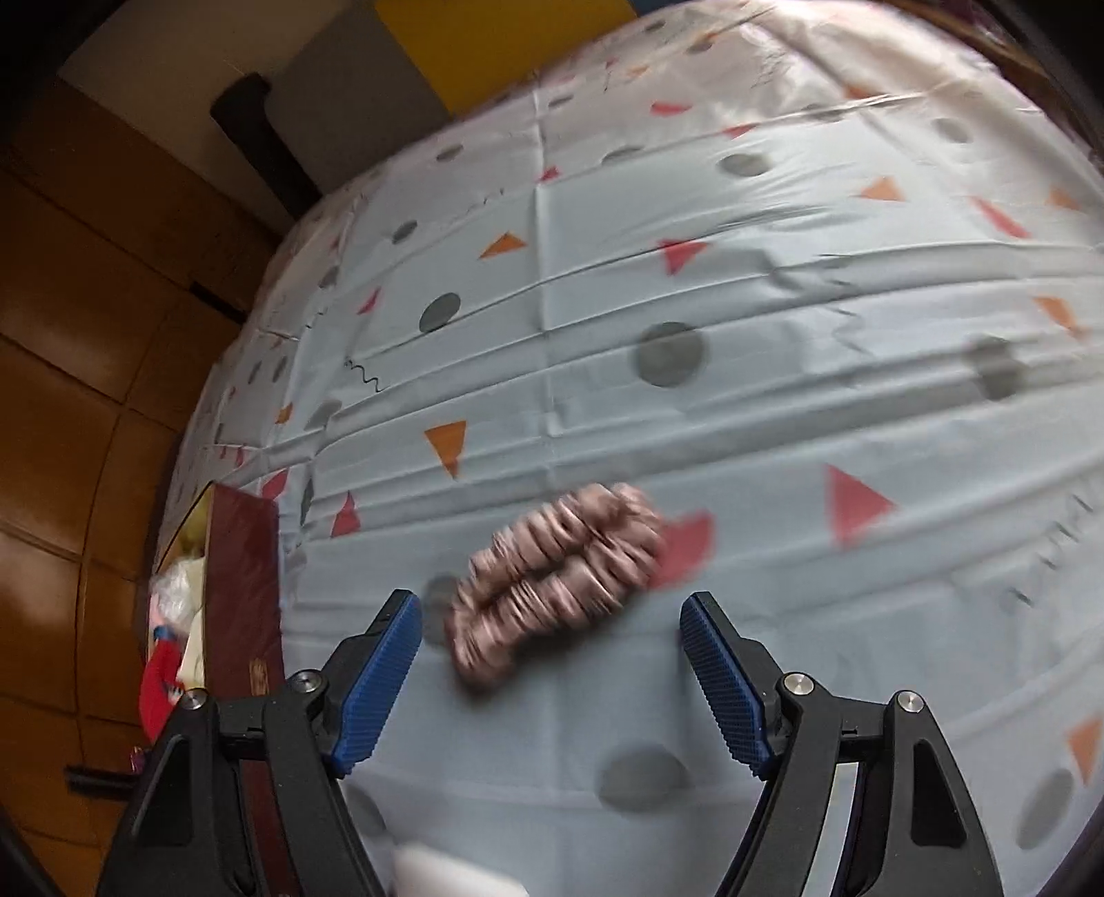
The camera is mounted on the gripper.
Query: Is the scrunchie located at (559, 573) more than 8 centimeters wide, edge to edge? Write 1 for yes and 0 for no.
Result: 0
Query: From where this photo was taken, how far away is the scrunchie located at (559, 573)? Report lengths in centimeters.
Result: 13.0
